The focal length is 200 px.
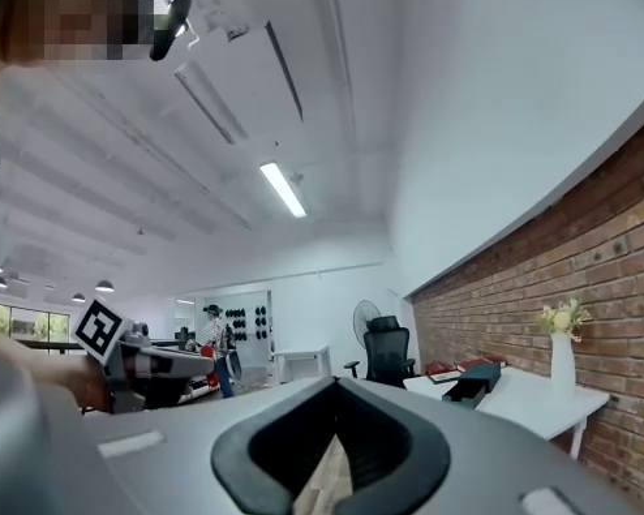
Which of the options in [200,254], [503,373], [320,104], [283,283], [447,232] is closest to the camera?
[503,373]

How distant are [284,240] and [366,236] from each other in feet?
5.628

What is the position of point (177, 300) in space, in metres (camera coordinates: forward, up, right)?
(4.786, -1.083, -4.022)

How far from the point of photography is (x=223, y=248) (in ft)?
14.971

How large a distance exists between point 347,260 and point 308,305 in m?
1.160

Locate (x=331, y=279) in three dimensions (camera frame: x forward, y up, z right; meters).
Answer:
(3.731, -0.421, 0.185)

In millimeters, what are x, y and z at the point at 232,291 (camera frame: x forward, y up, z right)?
(4311, -741, -2061)

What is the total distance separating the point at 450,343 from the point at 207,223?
5.054 meters

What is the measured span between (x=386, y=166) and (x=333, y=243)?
70.13 inches

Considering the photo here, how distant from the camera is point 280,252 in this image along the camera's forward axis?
163.33 inches

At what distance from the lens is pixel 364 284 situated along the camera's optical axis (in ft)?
11.666

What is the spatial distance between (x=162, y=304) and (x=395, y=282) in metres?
5.801

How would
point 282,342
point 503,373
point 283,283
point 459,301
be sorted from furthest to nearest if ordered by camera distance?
point 283,283, point 282,342, point 459,301, point 503,373

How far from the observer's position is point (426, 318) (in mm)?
2323

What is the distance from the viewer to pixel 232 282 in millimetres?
4260

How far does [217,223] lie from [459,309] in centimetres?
482.2

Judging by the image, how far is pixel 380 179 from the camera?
2928mm

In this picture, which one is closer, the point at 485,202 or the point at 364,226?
the point at 485,202

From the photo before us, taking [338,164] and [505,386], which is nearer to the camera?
[505,386]

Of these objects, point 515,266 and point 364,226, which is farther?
point 364,226

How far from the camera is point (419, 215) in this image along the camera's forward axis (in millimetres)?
1797

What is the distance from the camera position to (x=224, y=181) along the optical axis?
117.96 inches

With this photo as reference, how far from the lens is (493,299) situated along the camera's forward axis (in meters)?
0.910
